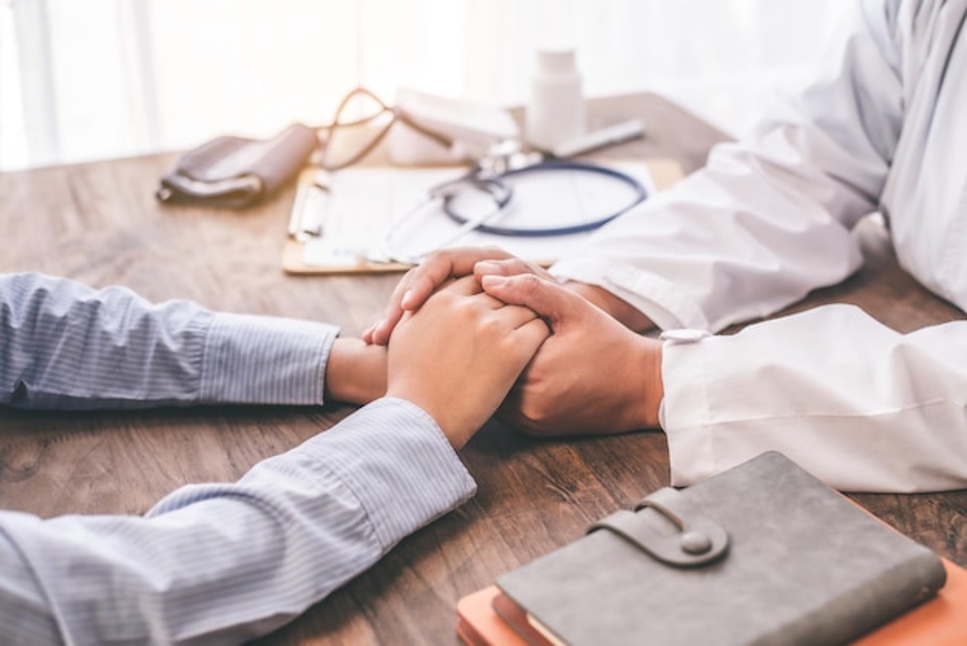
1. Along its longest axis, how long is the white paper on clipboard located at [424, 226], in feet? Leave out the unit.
0.9
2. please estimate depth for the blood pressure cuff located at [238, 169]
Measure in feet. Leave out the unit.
4.4
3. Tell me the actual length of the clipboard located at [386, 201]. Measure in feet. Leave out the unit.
1.0
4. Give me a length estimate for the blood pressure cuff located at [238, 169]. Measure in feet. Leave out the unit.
0.4
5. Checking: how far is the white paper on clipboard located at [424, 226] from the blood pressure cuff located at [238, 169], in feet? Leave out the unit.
0.6
